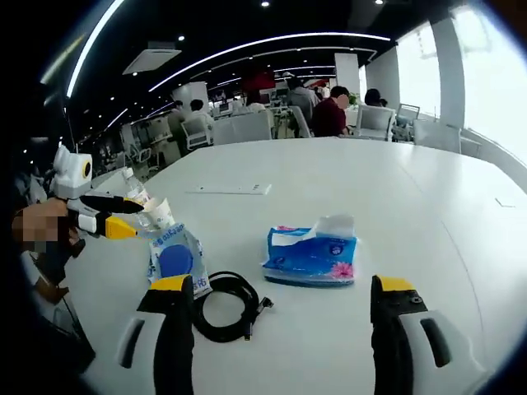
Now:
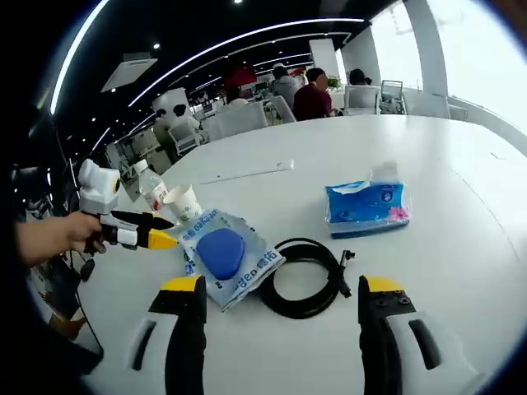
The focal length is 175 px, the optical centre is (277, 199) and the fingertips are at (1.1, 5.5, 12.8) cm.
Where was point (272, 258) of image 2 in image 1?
[201, 285]
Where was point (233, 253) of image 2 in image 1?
[182, 269]
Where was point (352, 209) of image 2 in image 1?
[291, 257]
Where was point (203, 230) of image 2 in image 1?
[169, 241]
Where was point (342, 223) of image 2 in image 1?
[276, 270]
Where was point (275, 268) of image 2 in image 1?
[202, 294]
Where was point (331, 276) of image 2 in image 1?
[244, 315]
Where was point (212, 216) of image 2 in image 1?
[179, 230]
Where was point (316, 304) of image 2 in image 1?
[226, 333]
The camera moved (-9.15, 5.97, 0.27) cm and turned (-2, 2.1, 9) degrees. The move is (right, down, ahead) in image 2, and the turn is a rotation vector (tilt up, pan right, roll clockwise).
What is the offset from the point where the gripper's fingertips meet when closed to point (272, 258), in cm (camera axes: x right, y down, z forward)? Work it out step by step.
Same point in image 1: (201, 285)
Lens distortion: too large to triangulate
Depth by eye ≈ 21.6 cm
Right of the camera ≈ -0.7 cm
Down from the camera ≈ 7.7 cm
From the fingertips = (right, down, depth) - fingertips = (-0.7, 7.7, 21.6) - (1.1, 5.5, 12.8) = (-1.8, 2.2, 8.8) cm
Between the fingers? no
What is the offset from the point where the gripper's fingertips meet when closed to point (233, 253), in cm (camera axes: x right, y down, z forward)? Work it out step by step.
Same point in image 1: (182, 269)
Lens distortion: too large to triangulate
Depth by eye ≈ 25.5 cm
Right of the camera ≈ -6.8 cm
Down from the camera ≈ 8.3 cm
From the fingertips = (right, down, depth) - fingertips = (-6.8, 8.3, 25.5) - (1.1, 5.5, 12.8) = (-7.9, 2.8, 12.7) cm
Between the fingers? no
